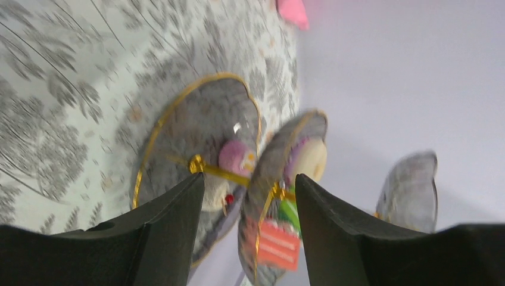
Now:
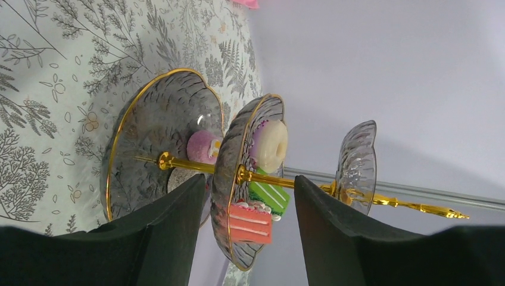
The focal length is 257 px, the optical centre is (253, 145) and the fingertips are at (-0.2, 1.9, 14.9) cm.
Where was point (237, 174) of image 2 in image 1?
[271, 189]
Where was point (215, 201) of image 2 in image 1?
[246, 214]
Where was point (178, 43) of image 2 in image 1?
[228, 51]
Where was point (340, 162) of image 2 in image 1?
[387, 193]
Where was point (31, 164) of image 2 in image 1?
[73, 145]
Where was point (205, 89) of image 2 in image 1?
[247, 100]
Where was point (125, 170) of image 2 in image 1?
[157, 167]
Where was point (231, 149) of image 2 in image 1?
[270, 161]
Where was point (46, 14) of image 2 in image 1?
[115, 4]
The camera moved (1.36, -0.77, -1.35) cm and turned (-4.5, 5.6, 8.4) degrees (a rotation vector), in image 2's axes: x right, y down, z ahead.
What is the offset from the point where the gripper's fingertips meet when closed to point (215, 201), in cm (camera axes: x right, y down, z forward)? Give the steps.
In image 1: (246, 214)
Lens distortion: small
Without the rotation = (246, 214) rotated by (4.5, -5.6, -8.4) degrees = (230, 195)
Shift in x = 230 − 215 = 15 px
Pixels from centre = 230 − 253 = -23 px
Depth = (focal length × move right − pixels from centre × move ahead) / shift = (257 × 1.36 − (-23) × (-1.35)) / 15 = (349.52 − 31.05) / 15 = 318.47 / 15 = 21.2 cm
Right of the camera = (x − centre x) × depth / focal length = (215 − 253) × 21.2 / 257 = -3.1 cm
Down from the camera = (y − centre y) × depth / focal length = (201 − 145) × 21.2 / 257 = 4.6 cm
Offset = (right, down, depth) − fingertips = (-3.1, 4.6, 21.2) − (-0.2, 1.9, 14.9) = (-2.9, 2.7, 6.3) cm
Between the fingers? no
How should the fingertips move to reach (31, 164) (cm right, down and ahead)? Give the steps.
In image 1: (73, 145)
Lens distortion: small
Without the rotation = (73, 145) rotated by (4.5, -5.6, -8.4) degrees = (34, 154)
Shift in y = 154 − 164 = -10 px
Pixels from centre = 154 − 145 = 9 px
Depth = (focal length × move down − pixels from centre × move ahead) / shift = (257 × (-0.77) − 9 × (-1.35)) / (-10) = (-197.89 − (-12.15)) / (-10) = -185.74 / (-10) = 18.6 cm
Right of the camera ≈ -16.3 cm
Down from the camera ≈ 1.3 cm
Offset = (right, down, depth) − fingertips = (-16.3, 1.3, 18.6) − (-0.2, 1.9, 14.9) = (-16.1, -0.6, 3.7) cm
Between the fingers? no
